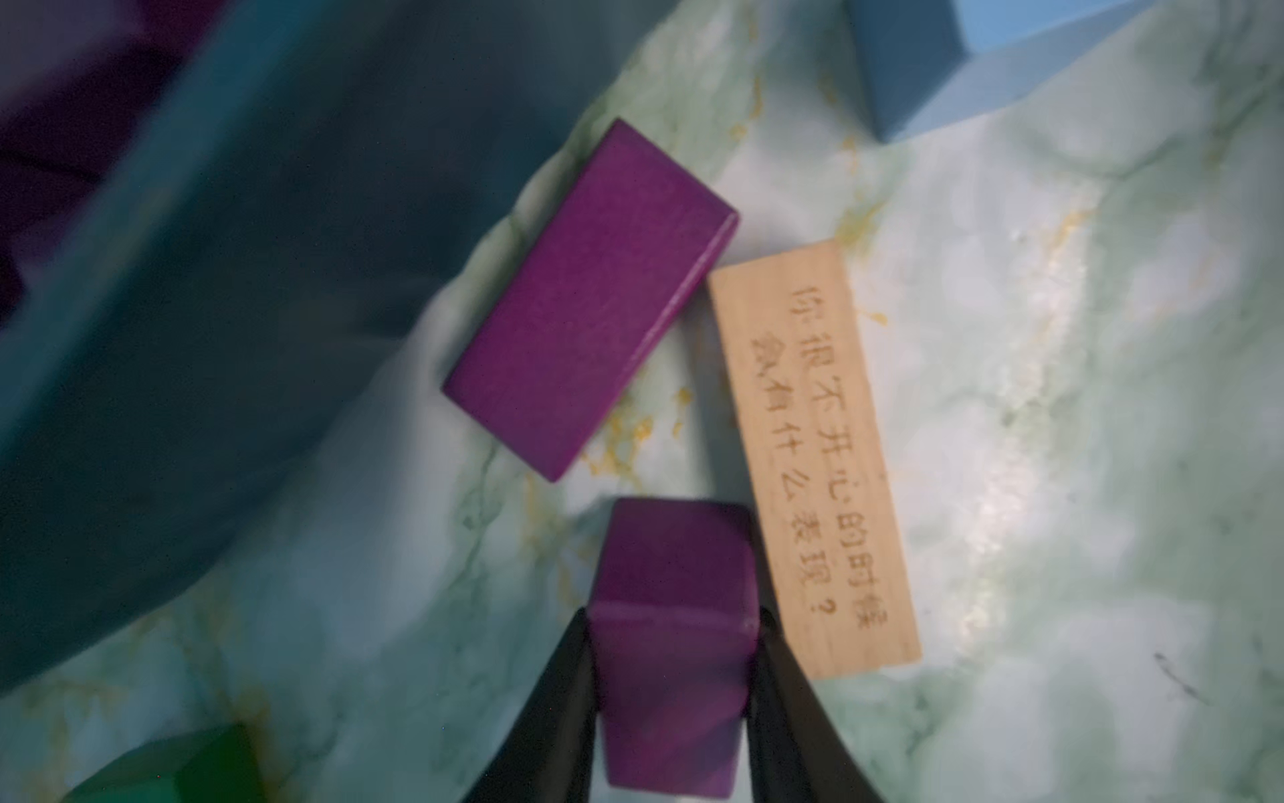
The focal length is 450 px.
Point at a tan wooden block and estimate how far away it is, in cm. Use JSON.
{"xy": [814, 460], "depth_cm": 8.3}
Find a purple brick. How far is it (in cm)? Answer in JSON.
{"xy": [673, 557], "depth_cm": 8.6}
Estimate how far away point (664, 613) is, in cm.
7.8
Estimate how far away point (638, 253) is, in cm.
8.2
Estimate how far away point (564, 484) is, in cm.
10.1
